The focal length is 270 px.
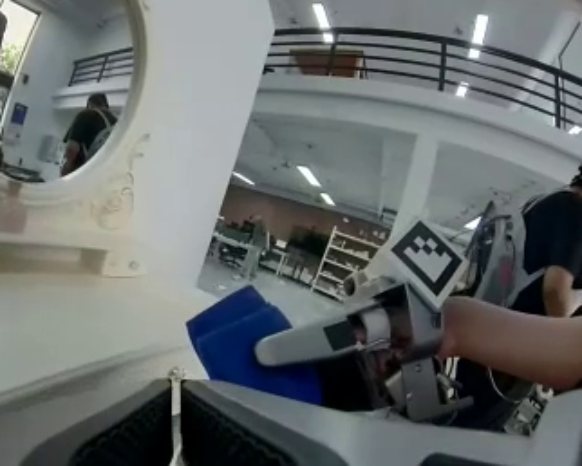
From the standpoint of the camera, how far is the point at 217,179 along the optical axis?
113.6cm

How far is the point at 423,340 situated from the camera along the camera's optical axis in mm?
202

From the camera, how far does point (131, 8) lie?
0.509 metres

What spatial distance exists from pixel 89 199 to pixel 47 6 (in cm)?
48.3

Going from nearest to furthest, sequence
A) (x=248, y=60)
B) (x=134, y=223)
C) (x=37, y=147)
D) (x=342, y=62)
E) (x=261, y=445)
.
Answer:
(x=261, y=445)
(x=37, y=147)
(x=134, y=223)
(x=248, y=60)
(x=342, y=62)

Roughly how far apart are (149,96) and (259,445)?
824 millimetres

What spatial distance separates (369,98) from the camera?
108.85 inches

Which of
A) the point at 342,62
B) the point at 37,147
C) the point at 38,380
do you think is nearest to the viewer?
the point at 38,380

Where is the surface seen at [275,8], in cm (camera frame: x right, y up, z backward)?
(2.7, 400.2, -426.7)

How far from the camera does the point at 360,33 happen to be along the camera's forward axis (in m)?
3.102

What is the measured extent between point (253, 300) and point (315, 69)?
11.819 ft

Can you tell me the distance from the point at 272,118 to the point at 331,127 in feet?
2.593

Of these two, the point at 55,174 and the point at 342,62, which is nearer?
the point at 55,174

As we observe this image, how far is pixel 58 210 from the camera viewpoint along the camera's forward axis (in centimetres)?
48.6

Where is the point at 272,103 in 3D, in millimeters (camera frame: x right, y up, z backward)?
(-159, 1552, -3197)

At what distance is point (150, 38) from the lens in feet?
1.927

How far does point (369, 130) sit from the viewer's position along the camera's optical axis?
2987mm

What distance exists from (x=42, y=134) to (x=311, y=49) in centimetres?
355.5

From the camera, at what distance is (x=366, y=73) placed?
10.234 ft

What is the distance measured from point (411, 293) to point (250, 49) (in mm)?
1234

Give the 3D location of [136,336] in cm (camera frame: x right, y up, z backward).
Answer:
(-24.8, -17.9, -38.5)

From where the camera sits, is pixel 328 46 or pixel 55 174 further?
pixel 328 46

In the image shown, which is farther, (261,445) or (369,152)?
(369,152)
